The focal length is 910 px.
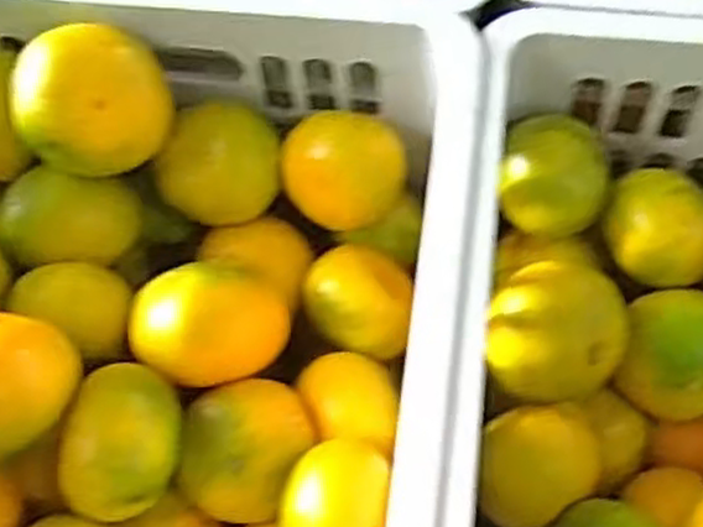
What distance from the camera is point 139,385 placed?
0.405 meters

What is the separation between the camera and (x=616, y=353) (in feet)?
1.408

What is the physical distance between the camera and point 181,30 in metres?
0.455

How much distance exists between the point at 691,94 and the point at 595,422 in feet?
0.563

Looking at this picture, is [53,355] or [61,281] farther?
[61,281]

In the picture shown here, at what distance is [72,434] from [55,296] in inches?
3.00

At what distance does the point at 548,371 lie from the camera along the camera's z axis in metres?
0.414

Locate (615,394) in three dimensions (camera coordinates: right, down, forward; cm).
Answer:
(13.5, 6.7, 46.1)

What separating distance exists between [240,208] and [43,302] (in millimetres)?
109

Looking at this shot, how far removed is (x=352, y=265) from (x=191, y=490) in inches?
5.47

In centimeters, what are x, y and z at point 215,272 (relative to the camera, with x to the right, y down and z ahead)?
(-6.6, 0.4, 44.0)

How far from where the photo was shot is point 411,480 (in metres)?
0.322

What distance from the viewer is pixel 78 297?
0.444 meters

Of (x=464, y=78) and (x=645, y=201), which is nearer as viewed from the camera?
(x=464, y=78)

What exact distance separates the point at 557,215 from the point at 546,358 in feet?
0.254

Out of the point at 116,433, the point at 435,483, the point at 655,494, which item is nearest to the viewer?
the point at 435,483

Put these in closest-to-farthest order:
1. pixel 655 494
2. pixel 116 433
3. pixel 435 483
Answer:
pixel 435 483, pixel 116 433, pixel 655 494

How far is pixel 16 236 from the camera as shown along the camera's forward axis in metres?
0.466

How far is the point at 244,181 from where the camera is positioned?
471mm

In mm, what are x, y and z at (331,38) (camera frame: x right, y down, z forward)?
(-10, -112, 453)

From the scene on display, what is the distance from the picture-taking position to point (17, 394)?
38.3 centimetres

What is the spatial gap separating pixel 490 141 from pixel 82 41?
20.0cm

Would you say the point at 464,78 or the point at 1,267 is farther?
the point at 1,267
